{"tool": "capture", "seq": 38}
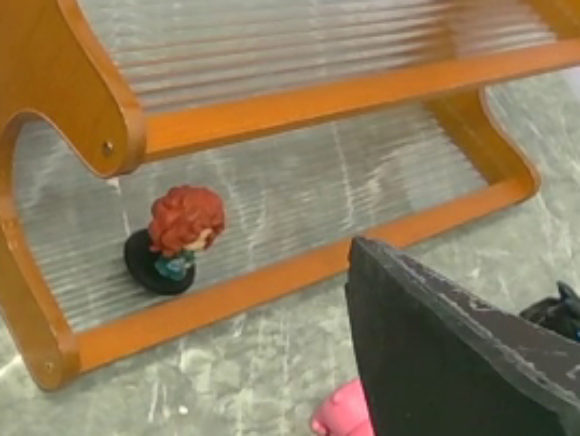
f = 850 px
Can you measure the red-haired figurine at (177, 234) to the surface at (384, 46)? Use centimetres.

17.8

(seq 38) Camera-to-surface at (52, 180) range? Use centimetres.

52.6

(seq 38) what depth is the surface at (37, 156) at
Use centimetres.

53.0

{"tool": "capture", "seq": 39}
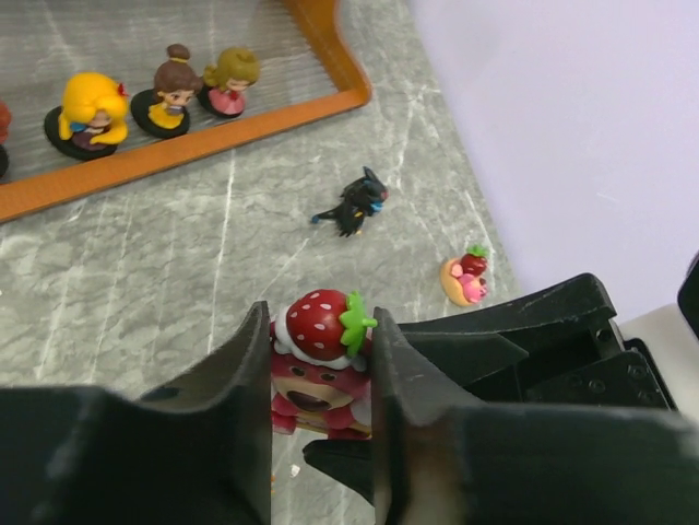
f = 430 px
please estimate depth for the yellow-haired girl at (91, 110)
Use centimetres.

26.5

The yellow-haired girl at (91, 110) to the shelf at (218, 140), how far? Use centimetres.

11.9

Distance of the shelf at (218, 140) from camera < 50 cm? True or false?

True.

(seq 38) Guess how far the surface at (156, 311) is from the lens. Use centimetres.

48.2

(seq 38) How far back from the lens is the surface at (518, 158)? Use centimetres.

76.9

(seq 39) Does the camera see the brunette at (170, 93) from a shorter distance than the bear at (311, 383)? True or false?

False.

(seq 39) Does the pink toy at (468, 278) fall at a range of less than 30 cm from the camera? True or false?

False.

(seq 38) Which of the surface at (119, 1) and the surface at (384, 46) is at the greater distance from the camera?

surface at (384, 46)

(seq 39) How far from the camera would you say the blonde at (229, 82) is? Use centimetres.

36.0

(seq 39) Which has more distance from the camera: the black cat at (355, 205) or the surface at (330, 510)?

black cat at (355, 205)

